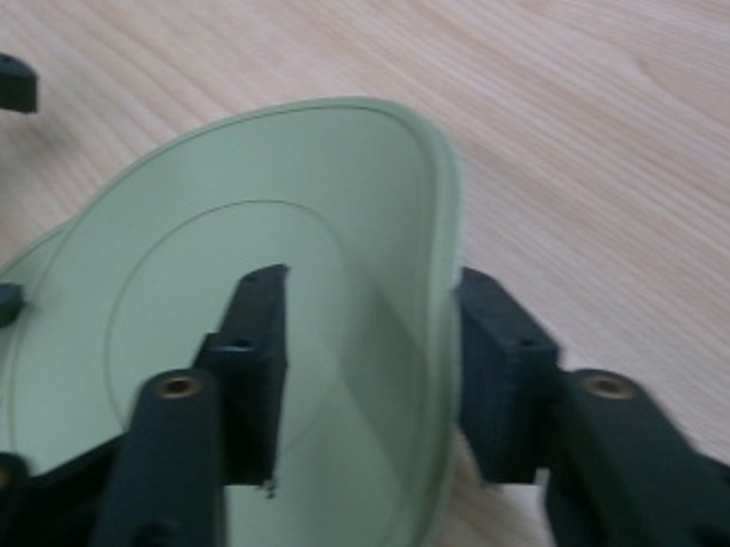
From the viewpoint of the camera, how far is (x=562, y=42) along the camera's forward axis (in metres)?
0.183

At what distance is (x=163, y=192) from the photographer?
0.170m

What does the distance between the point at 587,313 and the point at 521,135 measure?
0.209 feet

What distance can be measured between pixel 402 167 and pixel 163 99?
0.440 feet

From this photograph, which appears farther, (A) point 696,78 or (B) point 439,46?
(B) point 439,46

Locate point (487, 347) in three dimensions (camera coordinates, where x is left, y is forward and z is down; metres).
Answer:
(-0.019, 0.080, 0.012)

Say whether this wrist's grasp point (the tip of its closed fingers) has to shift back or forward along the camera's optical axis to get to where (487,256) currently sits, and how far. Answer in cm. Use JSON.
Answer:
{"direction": "forward", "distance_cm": 4.4}

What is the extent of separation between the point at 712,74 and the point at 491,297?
13.6cm

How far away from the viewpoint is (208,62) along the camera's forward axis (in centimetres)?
21.3

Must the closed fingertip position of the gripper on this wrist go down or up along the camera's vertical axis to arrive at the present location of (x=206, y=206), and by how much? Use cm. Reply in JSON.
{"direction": "up", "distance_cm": 2.9}

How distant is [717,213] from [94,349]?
0.626ft

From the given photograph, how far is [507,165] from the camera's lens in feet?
0.550

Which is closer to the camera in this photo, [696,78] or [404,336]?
[404,336]

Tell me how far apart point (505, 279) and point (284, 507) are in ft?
0.297

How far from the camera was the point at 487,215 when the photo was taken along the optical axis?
162 mm

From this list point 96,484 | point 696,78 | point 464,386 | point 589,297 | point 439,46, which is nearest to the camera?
point 96,484

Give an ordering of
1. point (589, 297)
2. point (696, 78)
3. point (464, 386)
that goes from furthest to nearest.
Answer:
point (696, 78) → point (589, 297) → point (464, 386)

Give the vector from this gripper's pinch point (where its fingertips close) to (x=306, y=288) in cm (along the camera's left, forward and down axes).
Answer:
(1.5, 2.4, -0.2)

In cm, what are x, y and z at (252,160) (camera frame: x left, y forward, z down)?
(3.9, 16.6, -3.9)

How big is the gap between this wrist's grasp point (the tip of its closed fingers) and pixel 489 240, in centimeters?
6.3

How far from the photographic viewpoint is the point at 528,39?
186 millimetres

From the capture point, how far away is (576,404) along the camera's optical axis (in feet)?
0.219

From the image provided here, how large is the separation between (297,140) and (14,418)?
126 mm

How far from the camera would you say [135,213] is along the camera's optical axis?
0.169 m

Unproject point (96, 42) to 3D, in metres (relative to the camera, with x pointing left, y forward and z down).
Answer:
(0.133, 0.235, -0.116)

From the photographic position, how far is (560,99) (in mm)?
174
